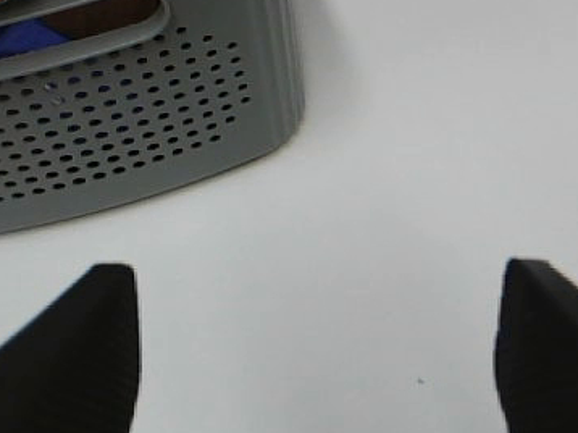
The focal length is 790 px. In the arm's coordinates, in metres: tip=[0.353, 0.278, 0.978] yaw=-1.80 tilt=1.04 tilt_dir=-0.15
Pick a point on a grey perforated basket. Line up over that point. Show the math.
Grey perforated basket: at (125, 102)
Spot straight below the gripper: below the image
Error right in the image ≈ -0.106 m
Error up in the image ≈ 0.185 m
Image right, in the arm's axes = (cos(yaw), sin(yaw)) = (cos(-1.80), sin(-1.80)) = (-0.227, -0.974)
Image up, in the arm's axes = (-sin(yaw), cos(yaw)) = (0.974, -0.227)
Move = error right · image right + error up · image up = -0.106 · (-0.227, -0.974) + 0.185 · (0.974, -0.227) = (0.204, 0.061) m
New position = tip + move = (0.353, 0.278) + (0.204, 0.061) = (0.557, 0.339) m
Length of the move = √(0.204² + 0.061²) = 0.213 m
Lined up before moving (within 0.02 m)? 0.213 ≥ 0.02, so no
